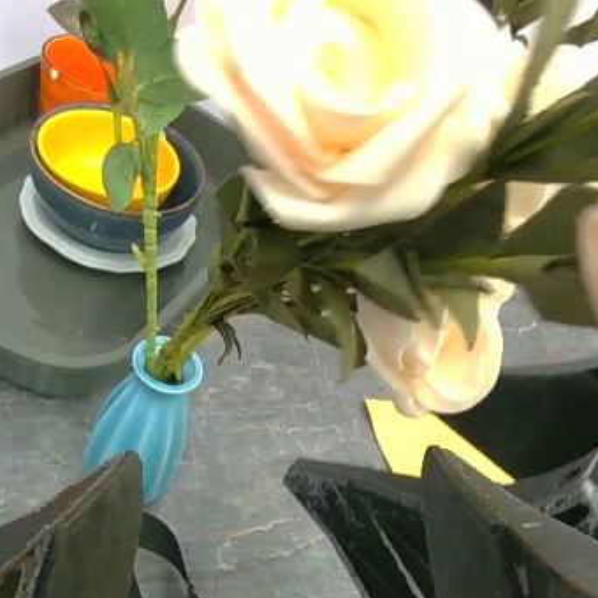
If the wrist camera rolled 180 degrees about its lens axis, on which side of the bloom at x=356, y=67 would the vase at x=145, y=414 appear, left or right?
Answer: Right
If you cropped inward from the right edge of this photo, which would be cut off first, the vase at x=145, y=414 or the bloom at x=356, y=67?
Answer: The bloom
If a cord tied at the lens exactly reached the bloom at x=356, y=67, would it be too short for the vase at x=145, y=414?
Answer: Yes
